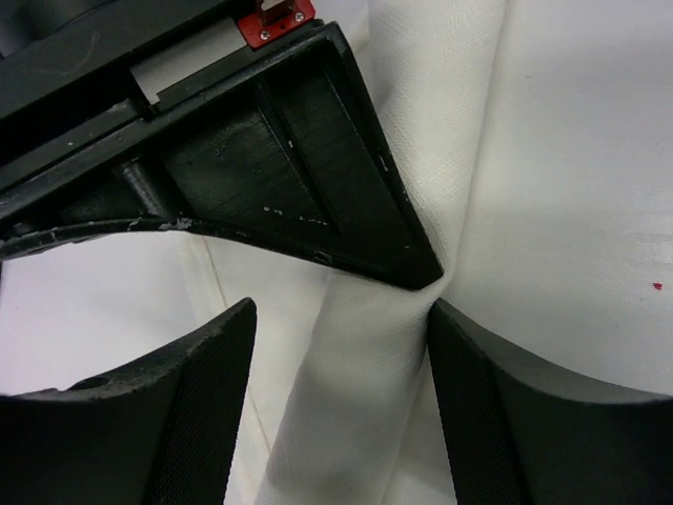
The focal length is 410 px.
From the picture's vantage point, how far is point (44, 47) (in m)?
0.08

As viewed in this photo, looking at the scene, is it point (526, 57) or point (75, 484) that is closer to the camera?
point (75, 484)

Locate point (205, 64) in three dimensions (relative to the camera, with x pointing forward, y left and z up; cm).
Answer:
(9.3, 3.1, 4.3)

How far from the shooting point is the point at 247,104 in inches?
3.89

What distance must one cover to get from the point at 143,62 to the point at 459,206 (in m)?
0.10

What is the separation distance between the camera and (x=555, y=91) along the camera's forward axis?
13.6cm

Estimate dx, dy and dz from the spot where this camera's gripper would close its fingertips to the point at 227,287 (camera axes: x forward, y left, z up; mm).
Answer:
(79, 62, 0)

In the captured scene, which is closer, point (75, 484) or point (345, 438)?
point (75, 484)

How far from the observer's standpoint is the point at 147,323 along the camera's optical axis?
27.7cm

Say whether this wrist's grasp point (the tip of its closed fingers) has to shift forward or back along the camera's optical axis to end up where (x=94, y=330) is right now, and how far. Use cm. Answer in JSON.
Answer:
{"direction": "forward", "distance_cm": 17.7}

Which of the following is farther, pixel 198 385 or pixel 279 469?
pixel 279 469

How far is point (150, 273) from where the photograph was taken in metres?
0.28

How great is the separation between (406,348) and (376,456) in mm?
38

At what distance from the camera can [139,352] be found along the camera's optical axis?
11.00 inches

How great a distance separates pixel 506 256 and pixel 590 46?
7.2 centimetres

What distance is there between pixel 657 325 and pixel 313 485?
115 millimetres

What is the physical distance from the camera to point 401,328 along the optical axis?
13.7 cm

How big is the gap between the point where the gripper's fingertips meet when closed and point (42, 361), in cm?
38.0

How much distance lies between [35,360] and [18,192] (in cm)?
40.7

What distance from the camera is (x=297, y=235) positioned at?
110 millimetres

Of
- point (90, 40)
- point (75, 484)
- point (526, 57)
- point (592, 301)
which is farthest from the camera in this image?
point (526, 57)

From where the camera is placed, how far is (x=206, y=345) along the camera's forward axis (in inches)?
3.88

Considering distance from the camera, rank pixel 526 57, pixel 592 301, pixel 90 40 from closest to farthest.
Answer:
pixel 90 40 → pixel 592 301 → pixel 526 57

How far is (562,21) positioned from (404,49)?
5.4 centimetres

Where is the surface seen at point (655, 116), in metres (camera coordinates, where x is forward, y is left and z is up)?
(0.118, -0.091, 0.040)

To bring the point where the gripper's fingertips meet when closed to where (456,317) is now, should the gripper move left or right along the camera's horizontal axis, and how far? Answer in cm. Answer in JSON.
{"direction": "right", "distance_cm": 3.5}

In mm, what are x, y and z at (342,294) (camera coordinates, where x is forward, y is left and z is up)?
(142, 0, -14)
